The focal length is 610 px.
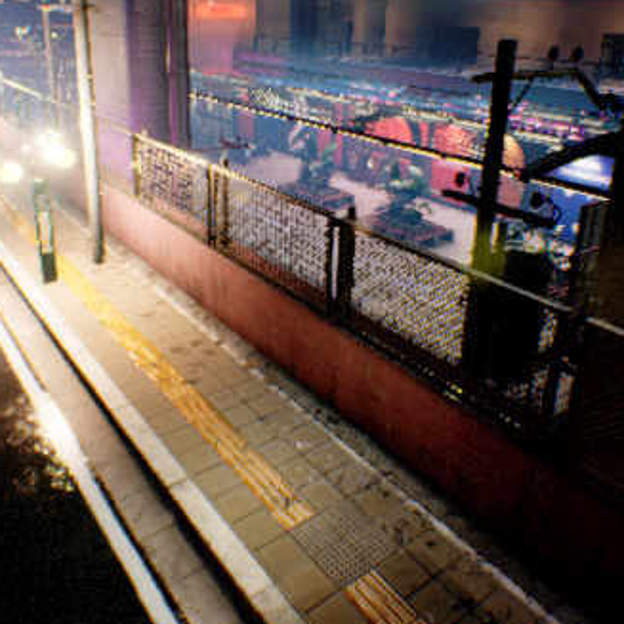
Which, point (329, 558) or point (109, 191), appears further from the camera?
point (109, 191)

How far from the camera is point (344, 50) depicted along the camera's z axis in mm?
69644

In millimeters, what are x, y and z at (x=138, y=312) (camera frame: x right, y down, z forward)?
(-2514, -32, 8871)

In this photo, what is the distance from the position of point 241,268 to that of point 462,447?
11.9ft

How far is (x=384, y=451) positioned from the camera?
21.0 ft

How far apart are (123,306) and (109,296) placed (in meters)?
0.42

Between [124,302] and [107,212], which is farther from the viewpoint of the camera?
[107,212]

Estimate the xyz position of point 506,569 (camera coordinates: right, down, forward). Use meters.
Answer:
(1.53, 1.98, 5.29)

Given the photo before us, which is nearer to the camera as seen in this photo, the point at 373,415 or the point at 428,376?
the point at 428,376

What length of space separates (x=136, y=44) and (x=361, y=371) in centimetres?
1015

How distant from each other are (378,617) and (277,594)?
0.76 metres

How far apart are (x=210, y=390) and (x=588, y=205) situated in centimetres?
1307

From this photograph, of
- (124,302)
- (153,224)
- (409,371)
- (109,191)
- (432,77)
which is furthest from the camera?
(432,77)

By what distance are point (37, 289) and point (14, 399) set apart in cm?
262

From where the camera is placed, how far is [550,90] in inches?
1086

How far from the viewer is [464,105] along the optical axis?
2347 centimetres

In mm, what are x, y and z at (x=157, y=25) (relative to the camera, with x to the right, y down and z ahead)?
(-3504, -6462, 12869)

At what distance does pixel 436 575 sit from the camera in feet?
17.2

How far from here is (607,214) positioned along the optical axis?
5.67 meters

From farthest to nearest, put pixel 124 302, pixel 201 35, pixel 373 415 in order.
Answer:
pixel 201 35 → pixel 124 302 → pixel 373 415

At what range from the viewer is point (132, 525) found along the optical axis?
577cm

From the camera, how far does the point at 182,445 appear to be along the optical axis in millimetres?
6412

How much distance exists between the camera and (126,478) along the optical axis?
6.27 metres
